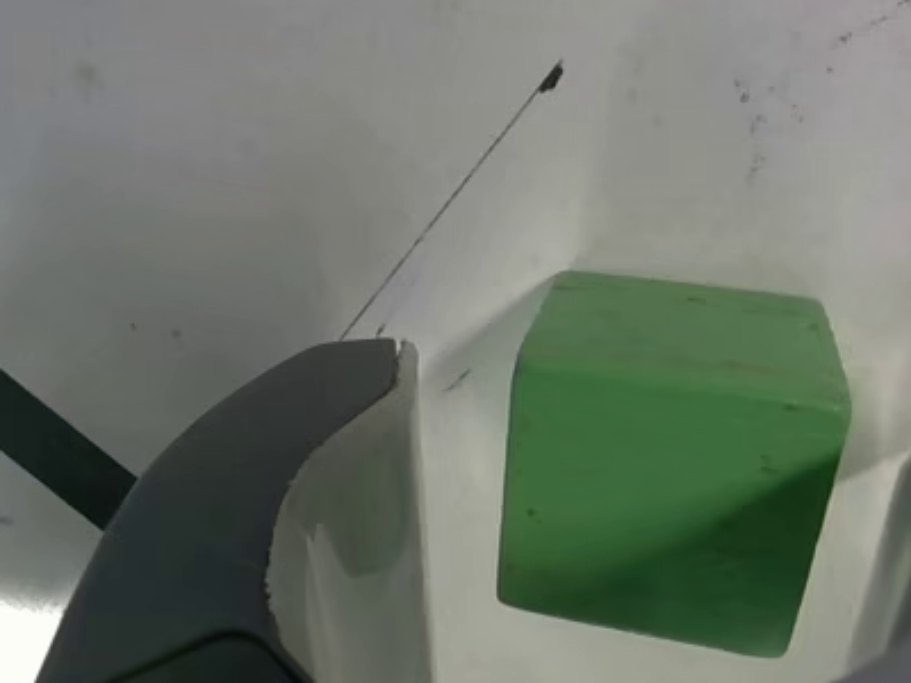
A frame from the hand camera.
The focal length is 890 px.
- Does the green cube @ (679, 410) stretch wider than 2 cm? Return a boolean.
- true
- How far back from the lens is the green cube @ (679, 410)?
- 4.1 in
